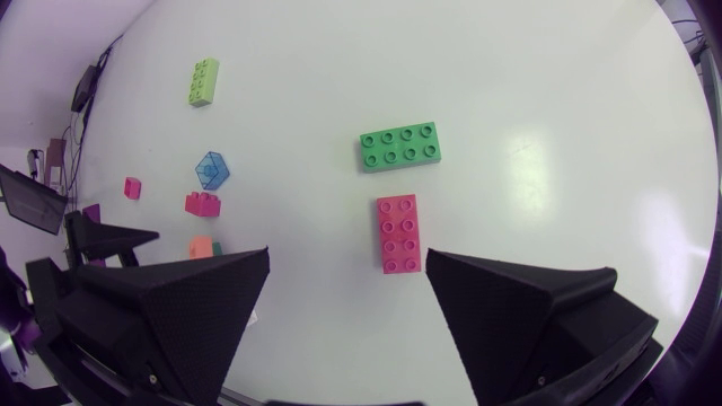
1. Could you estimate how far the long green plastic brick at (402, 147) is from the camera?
0.201 m
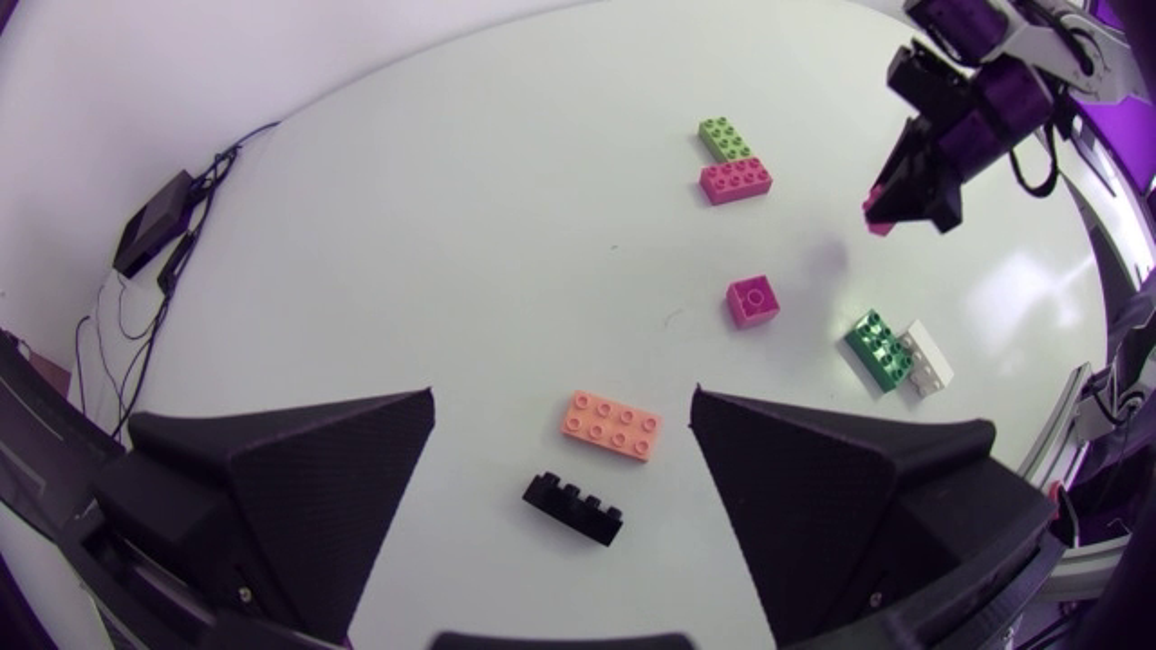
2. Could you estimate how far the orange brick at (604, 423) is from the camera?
0.262 m
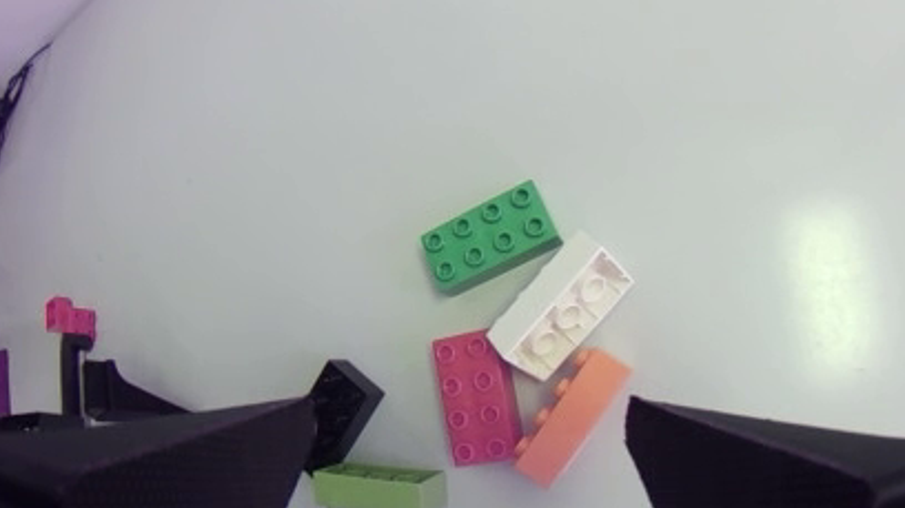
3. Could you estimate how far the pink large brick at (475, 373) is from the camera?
0.232 m
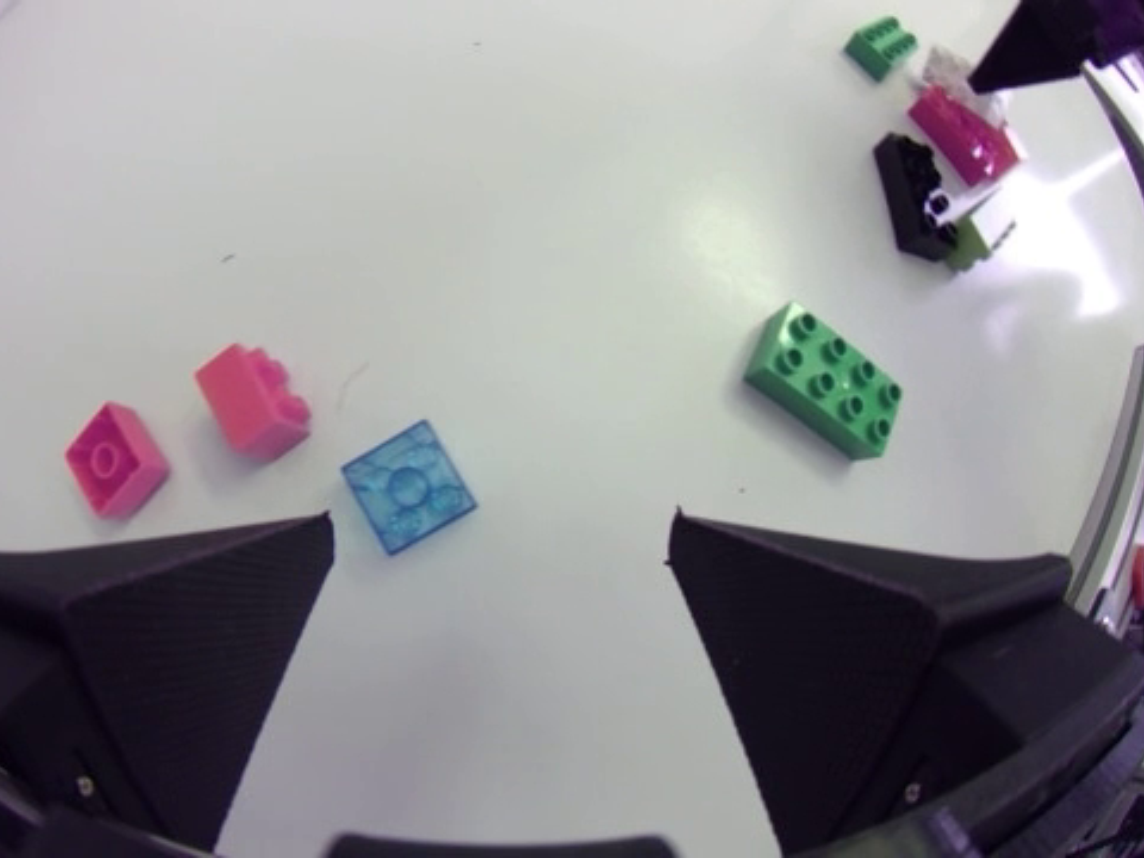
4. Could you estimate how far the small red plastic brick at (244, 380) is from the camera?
0.157 m
